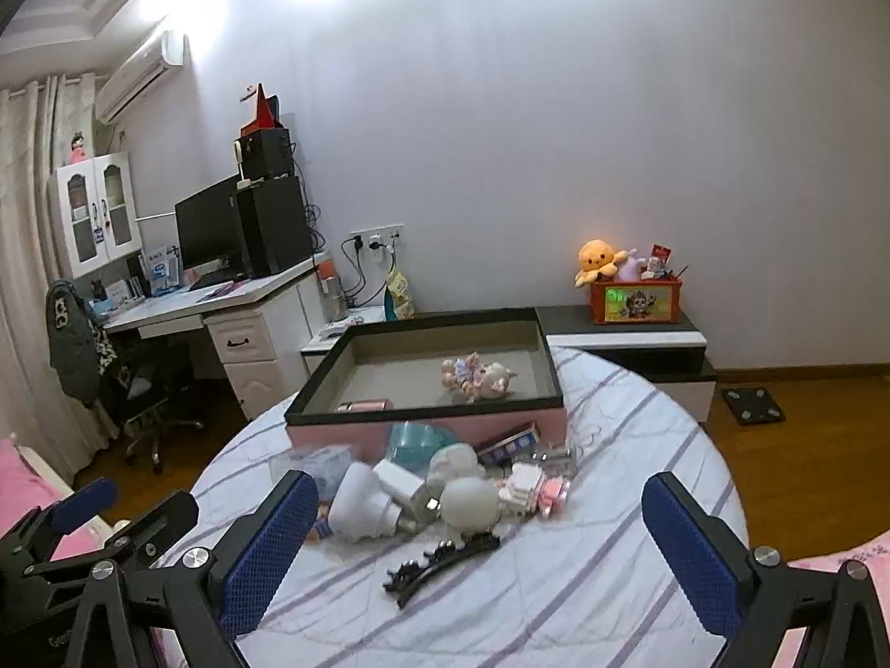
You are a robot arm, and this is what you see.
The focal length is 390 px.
> camera to the desk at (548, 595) distance pls
(Unit: inches) Reply in plain English.
The camera depth at the desk is 8.9 in.
> camera to the white charger distance pls
(Unit: inches) Reply in plain English.
The camera depth at the white charger is 11.6 in.
> camera to the pink-and-white toy distance pls
(Unit: inches) Reply in plain English.
The camera depth at the pink-and-white toy is 11.6 in.
> camera to the metallic can distance pls
(Unit: inches) Reply in plain English.
The camera depth at the metallic can is 14.9 in.
> camera to the black hair clip distance pls
(Unit: inches) Reply in plain English.
The camera depth at the black hair clip is 10.0 in.
> camera to the doll distance pls
(Unit: inches) Reply in plain English.
The camera depth at the doll is 16.9 in.
> Please work out how wide the white ball is. (Unit: inches) Reply in plain English.
The white ball has a width of 1.9 in.
